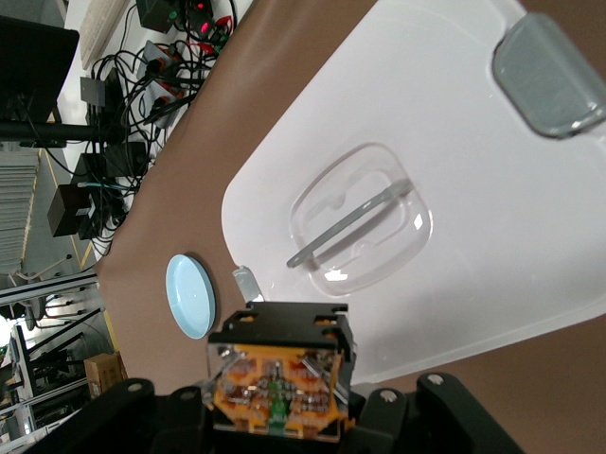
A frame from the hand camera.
Input: How far apart, point to point, are the spot at pixel [80, 197] and the orange switch at [278, 376] in centimeters? Number only.
Output: 116.6
Input: What's the camera's distance to the spot at pixel [80, 197] in centimeters? Number only.
Output: 105.9
Input: Give the depth of the orange switch at [278, 376] relative to the camera. Measure in centimeters. Number only.
Output: 9.8
Input: If I'm looking through this camera, how far away is the spot at pixel [399, 427] in centimeters? Number only.
Output: 9.3
Input: Need depth of the spot at pixel [86, 415] from the camera. Measure in centimeters. Number only.
Output: 9.2
